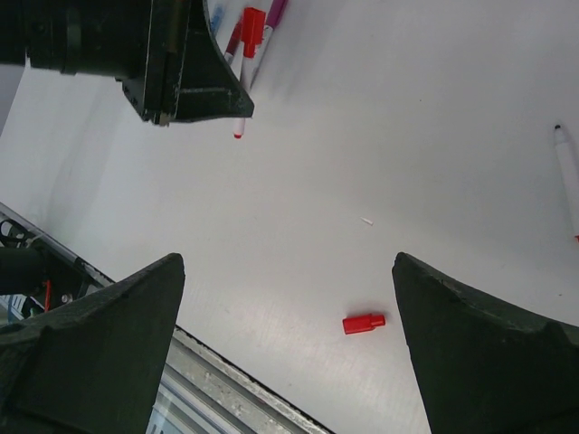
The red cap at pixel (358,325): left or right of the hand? Right
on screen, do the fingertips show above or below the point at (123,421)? Above
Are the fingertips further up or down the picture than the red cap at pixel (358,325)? Up
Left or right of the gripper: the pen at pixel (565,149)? Right
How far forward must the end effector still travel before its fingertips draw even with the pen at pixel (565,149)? 114 mm
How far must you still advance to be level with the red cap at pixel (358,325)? 31 mm
